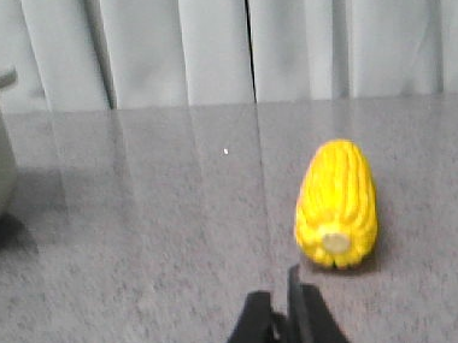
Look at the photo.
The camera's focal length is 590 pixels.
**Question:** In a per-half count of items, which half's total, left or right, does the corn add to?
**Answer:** Right.

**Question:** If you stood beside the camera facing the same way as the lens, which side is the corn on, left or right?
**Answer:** Right.

